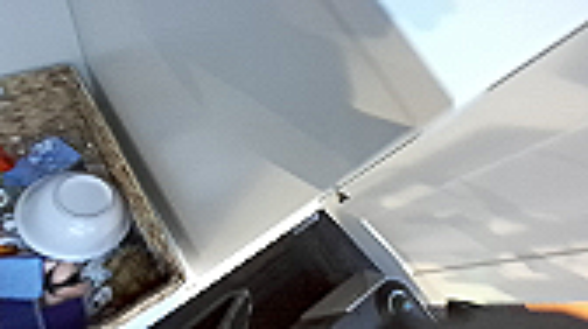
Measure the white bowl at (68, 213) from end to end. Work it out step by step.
True span ≈ 15.9 cm
Edges: (40, 186), (105, 250)
Span in pixels = √((105 - 40)² + (250 - 186)²) = 91 px
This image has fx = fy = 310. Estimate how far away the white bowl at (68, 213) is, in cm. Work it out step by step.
Distance from the camera = focal length × true span / span in pixels = 310 × 15.9 / 91 = 54.2 cm
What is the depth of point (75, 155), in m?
0.642
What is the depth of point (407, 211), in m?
0.702
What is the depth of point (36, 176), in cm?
61.0
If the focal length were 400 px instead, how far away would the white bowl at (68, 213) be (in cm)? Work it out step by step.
Distance from the camera = focal length × true span / span in pixels = 400 × 15.9 / 91 = 69.9 cm
